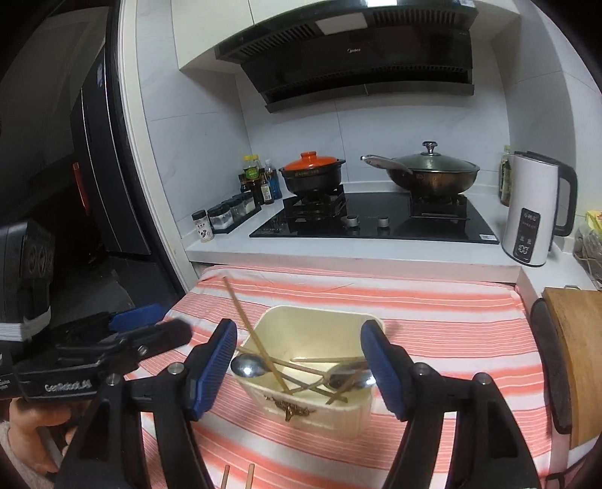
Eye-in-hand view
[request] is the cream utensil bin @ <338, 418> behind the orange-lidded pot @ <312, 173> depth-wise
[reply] nope
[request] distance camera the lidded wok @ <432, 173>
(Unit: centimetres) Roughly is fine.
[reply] around 49 centimetres
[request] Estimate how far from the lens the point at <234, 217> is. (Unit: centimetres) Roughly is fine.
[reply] around 89 centimetres
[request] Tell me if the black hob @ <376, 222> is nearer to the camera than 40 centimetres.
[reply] nope
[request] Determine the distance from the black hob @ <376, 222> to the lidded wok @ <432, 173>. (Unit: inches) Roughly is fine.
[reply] around 9 inches
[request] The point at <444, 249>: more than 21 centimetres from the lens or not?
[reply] yep
